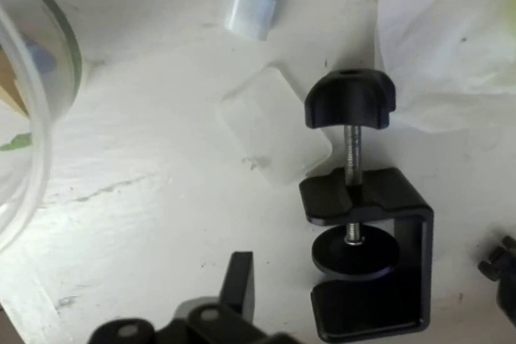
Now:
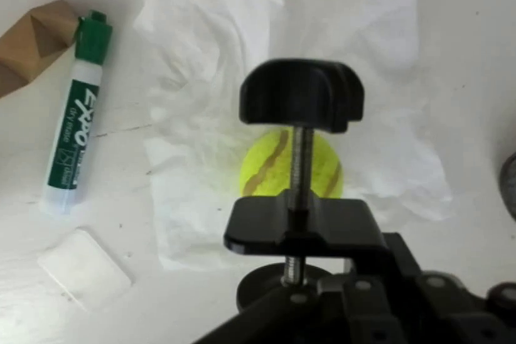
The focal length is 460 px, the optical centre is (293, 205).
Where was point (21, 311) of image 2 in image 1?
[191, 181]
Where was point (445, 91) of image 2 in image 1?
out of view
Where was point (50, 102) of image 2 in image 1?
out of view
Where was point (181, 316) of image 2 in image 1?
hidden
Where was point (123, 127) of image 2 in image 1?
out of view
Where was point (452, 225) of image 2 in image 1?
out of view
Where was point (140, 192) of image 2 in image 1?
[358, 10]
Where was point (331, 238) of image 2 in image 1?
moved
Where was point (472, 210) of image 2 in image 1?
out of view
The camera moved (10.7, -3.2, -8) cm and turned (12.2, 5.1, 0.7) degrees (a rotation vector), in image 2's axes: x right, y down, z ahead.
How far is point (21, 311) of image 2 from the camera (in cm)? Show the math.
In image 1: (191, 181)
Lens distortion: small
Corrected for the turn = (191, 181) rotated by (-12.2, -5.1, -0.7) degrees = (146, 282)
Shift in x = 146 − 21 = 125 px
Pixels from centre = 146 − 293 = -147 px
Depth = (focal length × move right − pixels from centre × move ahead) / shift = (460 × 10.7 − (-147) × (-8)) / 125 = (4922 − 1176) / 125 = 3746 / 125 = 30.0 cm
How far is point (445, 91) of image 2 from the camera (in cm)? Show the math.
In image 1: out of view, so can't triangulate
Depth ≈ 31.3 cm
